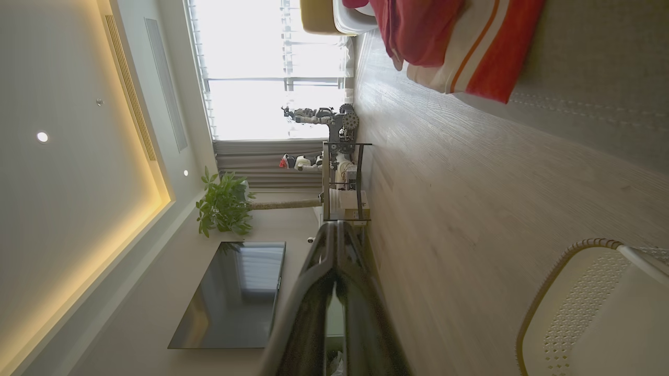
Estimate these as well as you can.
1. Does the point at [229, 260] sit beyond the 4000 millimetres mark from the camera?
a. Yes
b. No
b. No
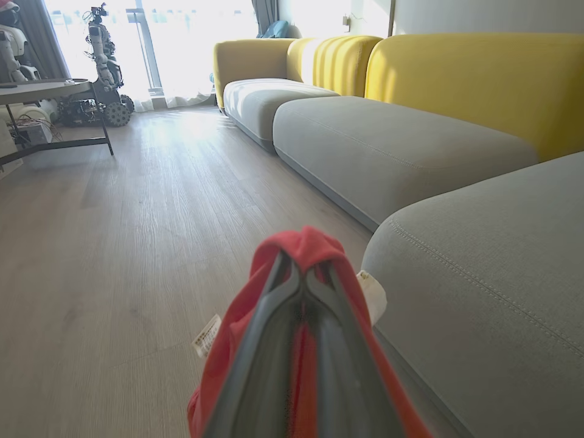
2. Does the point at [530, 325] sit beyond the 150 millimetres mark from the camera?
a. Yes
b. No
a. Yes
